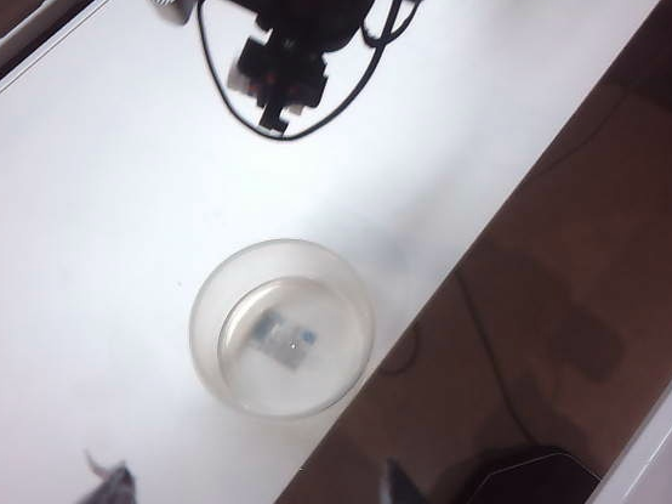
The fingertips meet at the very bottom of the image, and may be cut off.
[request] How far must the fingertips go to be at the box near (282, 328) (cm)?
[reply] About 43.5 centimeters straight-line.
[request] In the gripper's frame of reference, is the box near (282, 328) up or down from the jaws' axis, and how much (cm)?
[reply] The gripper should go 23.2 centimeters down.
